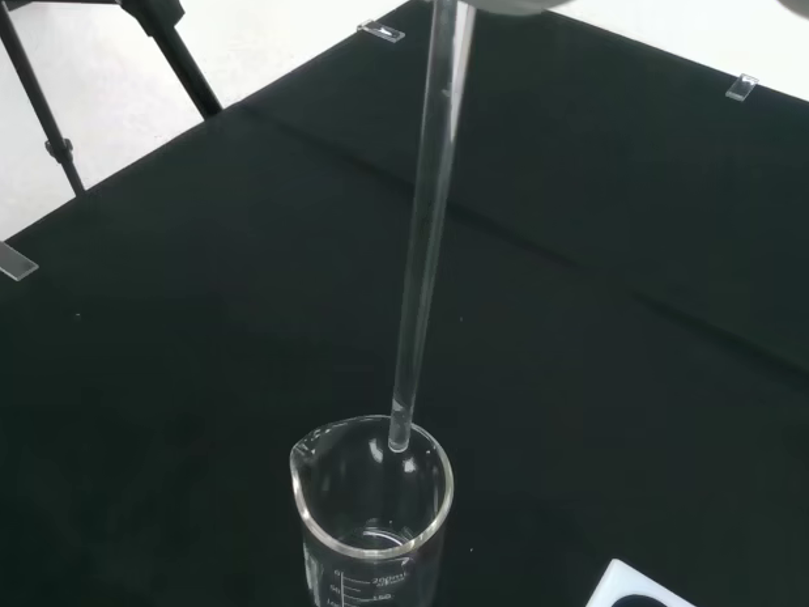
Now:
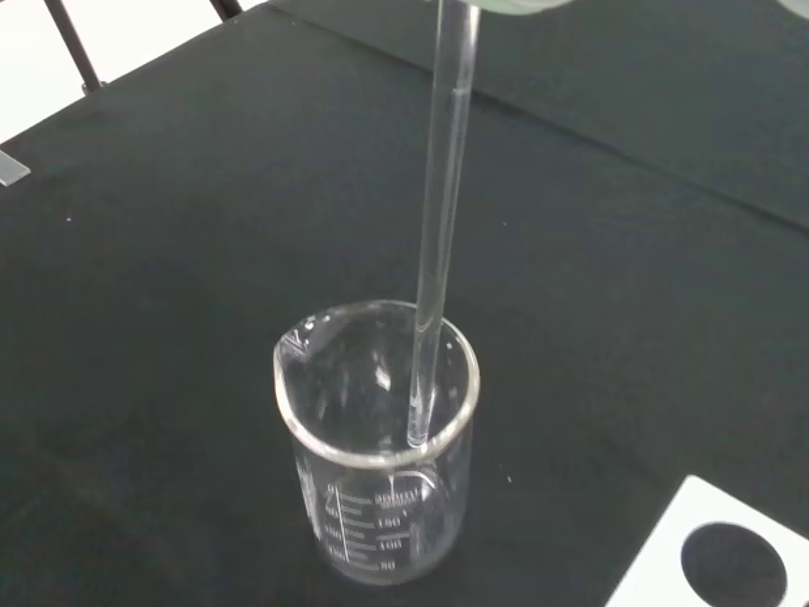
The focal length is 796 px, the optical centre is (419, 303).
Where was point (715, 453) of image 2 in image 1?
[635, 523]
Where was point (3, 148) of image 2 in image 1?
[10, 243]
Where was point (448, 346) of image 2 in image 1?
[427, 452]
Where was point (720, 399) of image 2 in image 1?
[639, 477]
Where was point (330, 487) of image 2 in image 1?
[336, 572]
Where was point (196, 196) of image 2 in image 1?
[191, 293]
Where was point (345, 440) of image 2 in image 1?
[339, 523]
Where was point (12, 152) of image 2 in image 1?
[18, 248]
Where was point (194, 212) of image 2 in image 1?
[189, 308]
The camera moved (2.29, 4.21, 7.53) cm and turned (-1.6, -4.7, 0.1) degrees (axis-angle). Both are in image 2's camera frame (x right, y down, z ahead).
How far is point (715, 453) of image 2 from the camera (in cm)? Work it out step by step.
In image 1: (635, 523)
Lens distortion: small
Corrected for the turn = (635, 523) rotated by (1.6, 4.7, -0.1) degrees = (705, 504)
Shift in y = 504 − 453 = 51 px
Pixels from centre = 504 − 303 = 201 px
Depth = (focal length × move down − pixels from centre × move ahead) ÷ shift = (796 × 4.21 − 201 × 7.53) ÷ 51 = (3351.16 − 1513.53) ÷ 51 = 1837.63 ÷ 51 = 36.0 cm
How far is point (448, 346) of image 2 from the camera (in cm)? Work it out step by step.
In image 1: (427, 452)
Lens distortion: small
Corrected for the turn = (427, 452) rotated by (1.6, 4.7, -0.1) degrees = (493, 430)
Shift in y = 430 − 346 = 84 px
Pixels from centre = 430 − 303 = 127 px
Depth = (focal length × move down − pixels from centre × move ahead) ÷ shift = (796 × 4.21 − 127 × 7.53) ÷ 84 = (3351.16 − 956.31) ÷ 84 = 2394.85 ÷ 84 = 28.5 cm
